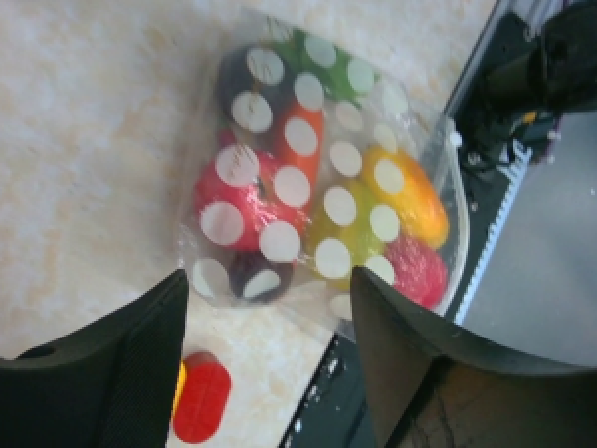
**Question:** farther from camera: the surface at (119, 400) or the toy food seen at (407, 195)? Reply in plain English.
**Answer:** The toy food seen at (407, 195) is more distant.

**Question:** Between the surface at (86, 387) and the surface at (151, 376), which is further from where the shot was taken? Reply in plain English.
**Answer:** the surface at (151, 376)

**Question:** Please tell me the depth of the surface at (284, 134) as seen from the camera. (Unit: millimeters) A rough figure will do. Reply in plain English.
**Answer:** I'd say 297 mm.

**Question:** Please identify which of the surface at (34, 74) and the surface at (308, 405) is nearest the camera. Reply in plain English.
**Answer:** The surface at (34, 74) is nearer.

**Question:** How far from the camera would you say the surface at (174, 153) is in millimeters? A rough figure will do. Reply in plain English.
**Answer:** 338 mm from the camera.

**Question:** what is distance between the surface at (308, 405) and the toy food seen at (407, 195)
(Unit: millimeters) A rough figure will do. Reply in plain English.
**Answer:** ~213 mm

